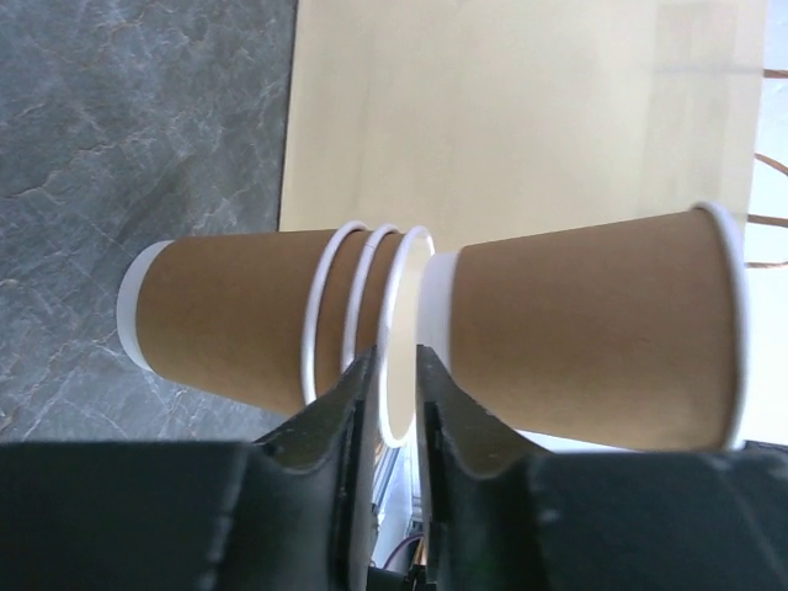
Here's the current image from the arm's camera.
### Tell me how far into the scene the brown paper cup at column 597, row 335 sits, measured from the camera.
Approximately 13.8 cm

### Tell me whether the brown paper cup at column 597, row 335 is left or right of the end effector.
Right

